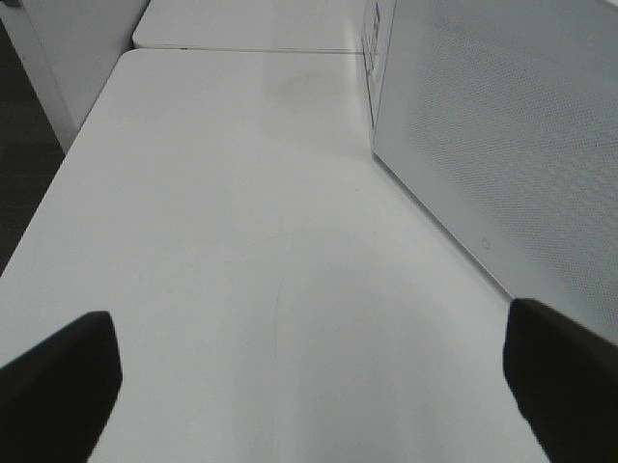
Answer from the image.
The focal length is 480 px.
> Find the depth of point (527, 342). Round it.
Approximately 11 cm
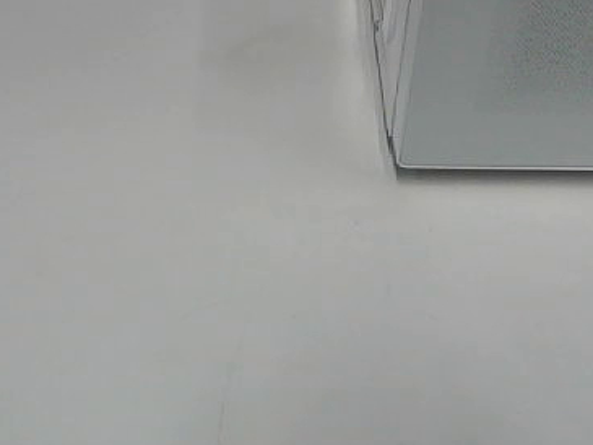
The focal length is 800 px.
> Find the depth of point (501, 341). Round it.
Approximately 45 cm
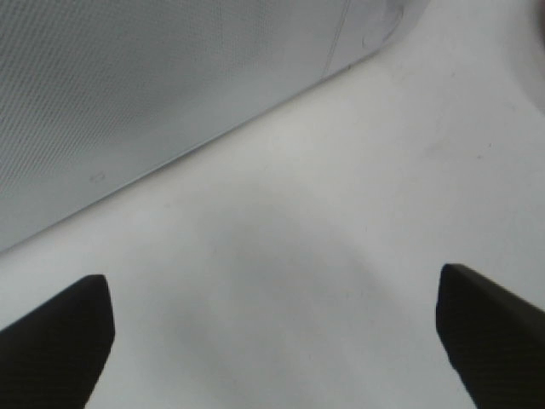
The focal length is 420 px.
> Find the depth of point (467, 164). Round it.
Approximately 34 cm
